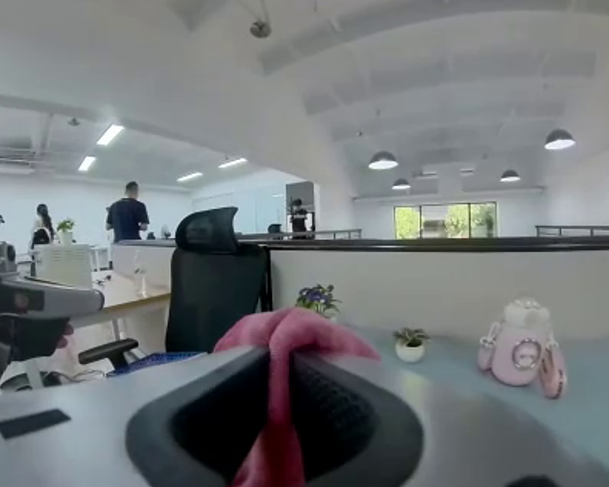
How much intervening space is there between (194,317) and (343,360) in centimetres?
89.1

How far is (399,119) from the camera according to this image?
406.4cm

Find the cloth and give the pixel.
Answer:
(274, 446)

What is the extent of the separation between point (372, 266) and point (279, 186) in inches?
191.92

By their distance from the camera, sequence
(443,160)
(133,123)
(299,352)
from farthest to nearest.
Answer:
(443,160) > (133,123) > (299,352)

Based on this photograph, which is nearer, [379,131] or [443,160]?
[379,131]

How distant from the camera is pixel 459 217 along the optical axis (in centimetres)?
487.4

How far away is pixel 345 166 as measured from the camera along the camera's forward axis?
5623mm

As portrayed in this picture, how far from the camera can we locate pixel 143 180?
4.598 meters

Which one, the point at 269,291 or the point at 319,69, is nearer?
the point at 269,291

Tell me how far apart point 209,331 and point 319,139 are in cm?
476.4

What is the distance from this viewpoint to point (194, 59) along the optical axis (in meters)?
2.115

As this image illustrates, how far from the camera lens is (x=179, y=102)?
6.992ft

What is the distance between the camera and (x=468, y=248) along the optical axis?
0.533 metres

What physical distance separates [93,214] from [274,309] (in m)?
5.850

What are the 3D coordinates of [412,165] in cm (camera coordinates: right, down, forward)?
(264.7, -187.1, 520.1)

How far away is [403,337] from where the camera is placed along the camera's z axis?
0.477 meters

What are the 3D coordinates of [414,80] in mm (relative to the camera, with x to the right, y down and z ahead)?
(1820, -2589, 3081)
